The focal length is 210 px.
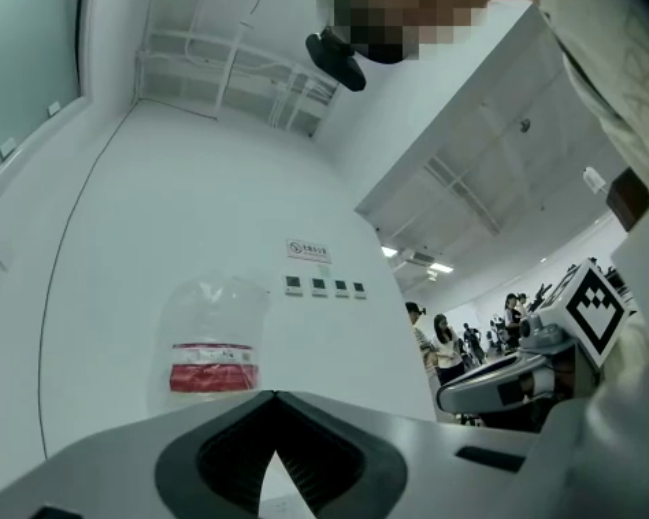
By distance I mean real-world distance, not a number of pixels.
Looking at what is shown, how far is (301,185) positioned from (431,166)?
2880 millimetres

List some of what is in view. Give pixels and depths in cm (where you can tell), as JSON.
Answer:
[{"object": "small sign", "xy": [307, 254], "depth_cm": 108.2}, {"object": "big clear water bottle", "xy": [214, 349]}]

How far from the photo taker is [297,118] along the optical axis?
218.2 centimetres

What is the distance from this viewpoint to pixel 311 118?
2228 mm

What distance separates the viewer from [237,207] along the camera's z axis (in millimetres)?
995

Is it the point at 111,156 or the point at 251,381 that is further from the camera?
the point at 111,156

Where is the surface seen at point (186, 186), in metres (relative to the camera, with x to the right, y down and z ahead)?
(-0.675, -0.394, 0.884)

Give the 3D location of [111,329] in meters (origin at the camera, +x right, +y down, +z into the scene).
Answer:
(-0.631, 0.194, 0.390)

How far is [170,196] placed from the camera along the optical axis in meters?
0.795

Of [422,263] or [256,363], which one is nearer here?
[256,363]

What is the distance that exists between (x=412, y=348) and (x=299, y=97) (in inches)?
94.04

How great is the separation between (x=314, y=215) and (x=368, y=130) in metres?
1.036

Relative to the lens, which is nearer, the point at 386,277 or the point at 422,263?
the point at 386,277

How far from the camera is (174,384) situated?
0.943 feet

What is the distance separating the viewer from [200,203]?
2.868 feet

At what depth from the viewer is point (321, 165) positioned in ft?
6.347

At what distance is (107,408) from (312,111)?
275.1cm

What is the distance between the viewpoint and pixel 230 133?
1.451 m
